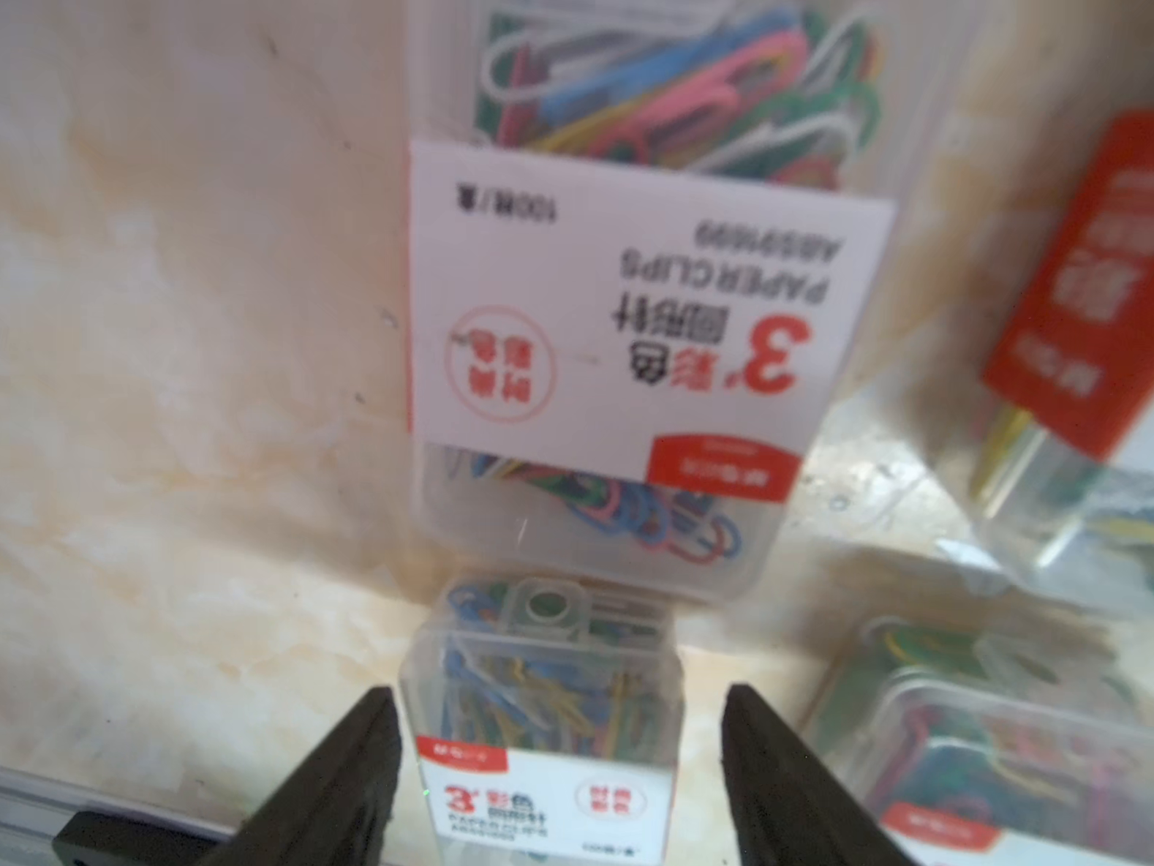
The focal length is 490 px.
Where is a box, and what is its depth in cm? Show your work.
Location: (541, 665)
Edges: (409, 725), (680, 725)
Span in the image = 680 - 409 = 271 px
Real span ≈ 5.0 cm
Distance = focal length * real span / span in the image = 490 * 5.0 / 271 = 9.0 cm
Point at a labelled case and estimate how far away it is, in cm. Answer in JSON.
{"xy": [994, 739], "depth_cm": 8.2}
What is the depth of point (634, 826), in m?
0.096
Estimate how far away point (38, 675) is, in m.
0.153
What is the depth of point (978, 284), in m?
0.071
